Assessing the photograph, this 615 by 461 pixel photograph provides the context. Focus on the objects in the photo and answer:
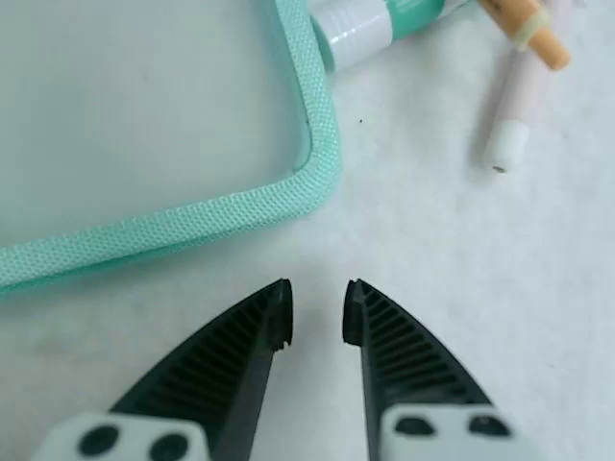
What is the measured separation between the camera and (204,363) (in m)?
0.099

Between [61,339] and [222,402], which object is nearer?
[222,402]

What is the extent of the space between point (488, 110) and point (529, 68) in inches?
0.92

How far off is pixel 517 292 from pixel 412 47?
0.390ft

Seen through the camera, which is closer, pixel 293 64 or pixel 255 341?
pixel 255 341

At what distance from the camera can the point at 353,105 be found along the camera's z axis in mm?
187

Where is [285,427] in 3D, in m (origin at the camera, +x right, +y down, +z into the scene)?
(-0.012, 0.077, 0.169)

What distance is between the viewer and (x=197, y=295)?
6.58 inches

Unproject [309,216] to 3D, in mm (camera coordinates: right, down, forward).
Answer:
(-3, -6, 178)

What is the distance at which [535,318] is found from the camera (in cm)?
19.4

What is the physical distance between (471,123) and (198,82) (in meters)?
0.121

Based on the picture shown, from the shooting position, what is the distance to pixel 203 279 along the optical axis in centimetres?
16.8

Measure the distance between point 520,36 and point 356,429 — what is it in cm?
16.5

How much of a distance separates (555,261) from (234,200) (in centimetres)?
14.7

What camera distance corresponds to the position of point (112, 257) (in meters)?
0.141

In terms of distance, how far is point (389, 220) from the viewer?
18.7 centimetres

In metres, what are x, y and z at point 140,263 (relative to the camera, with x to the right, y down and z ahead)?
(-0.066, 0.012, 0.164)

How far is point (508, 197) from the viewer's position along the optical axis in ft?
0.649

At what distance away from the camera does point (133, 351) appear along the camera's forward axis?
0.527 ft

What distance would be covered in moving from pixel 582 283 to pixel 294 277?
0.133m

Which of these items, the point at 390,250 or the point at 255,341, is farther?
the point at 390,250
